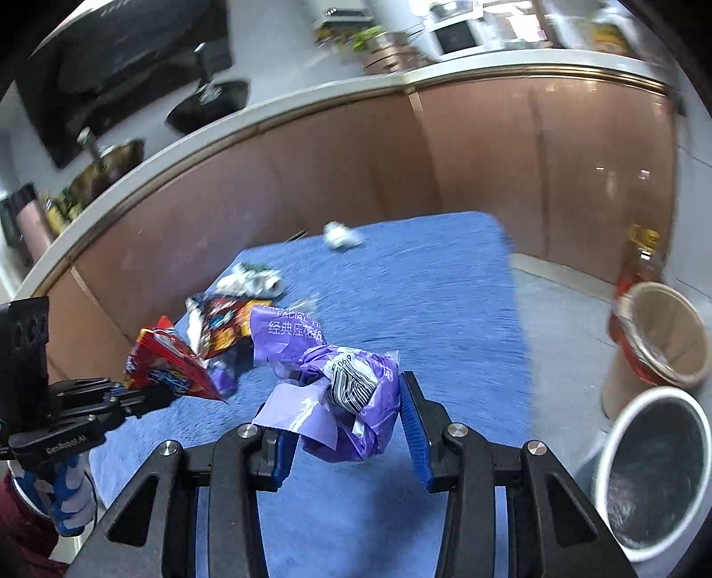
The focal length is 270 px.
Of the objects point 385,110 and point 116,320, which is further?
point 385,110

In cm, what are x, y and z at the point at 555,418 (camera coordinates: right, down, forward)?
(48.8, 26.5, 48.4)

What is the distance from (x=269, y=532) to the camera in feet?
0.467

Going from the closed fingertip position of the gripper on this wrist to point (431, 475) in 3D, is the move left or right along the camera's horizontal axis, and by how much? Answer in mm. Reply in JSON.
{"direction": "right", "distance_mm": 20}

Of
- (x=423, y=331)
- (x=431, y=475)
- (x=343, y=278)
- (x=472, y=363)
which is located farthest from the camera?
(x=343, y=278)

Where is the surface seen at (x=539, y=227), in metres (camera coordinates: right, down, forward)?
(0.610, -0.262, 0.714)

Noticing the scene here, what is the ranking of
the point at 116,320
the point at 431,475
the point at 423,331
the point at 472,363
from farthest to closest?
the point at 116,320 → the point at 423,331 → the point at 472,363 → the point at 431,475

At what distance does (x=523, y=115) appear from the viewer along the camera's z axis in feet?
1.677

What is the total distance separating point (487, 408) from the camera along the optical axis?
0.558ft

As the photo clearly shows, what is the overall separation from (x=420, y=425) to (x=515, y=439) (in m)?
0.122

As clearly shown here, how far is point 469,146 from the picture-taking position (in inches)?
28.75

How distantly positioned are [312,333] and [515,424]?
149 millimetres

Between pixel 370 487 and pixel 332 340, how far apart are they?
159mm

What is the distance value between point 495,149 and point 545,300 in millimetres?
516

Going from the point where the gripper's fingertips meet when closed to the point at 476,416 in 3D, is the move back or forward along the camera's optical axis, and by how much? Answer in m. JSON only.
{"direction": "forward", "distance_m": 0.040}

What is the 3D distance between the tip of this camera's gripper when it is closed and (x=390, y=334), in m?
0.139

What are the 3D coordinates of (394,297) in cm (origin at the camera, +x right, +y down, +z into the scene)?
(4.7, -1.1, 30.5)

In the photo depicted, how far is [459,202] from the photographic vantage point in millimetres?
928

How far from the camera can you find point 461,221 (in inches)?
15.21

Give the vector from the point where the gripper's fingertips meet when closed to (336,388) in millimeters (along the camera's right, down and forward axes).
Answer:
(-7, -8, -34)

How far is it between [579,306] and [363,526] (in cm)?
92.1

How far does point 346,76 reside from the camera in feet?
3.484

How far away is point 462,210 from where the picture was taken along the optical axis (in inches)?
37.17

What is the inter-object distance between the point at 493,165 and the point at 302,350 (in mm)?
899

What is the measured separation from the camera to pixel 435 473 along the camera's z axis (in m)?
0.060

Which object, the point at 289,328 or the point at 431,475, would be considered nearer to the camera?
the point at 431,475

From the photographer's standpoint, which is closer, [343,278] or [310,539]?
[310,539]
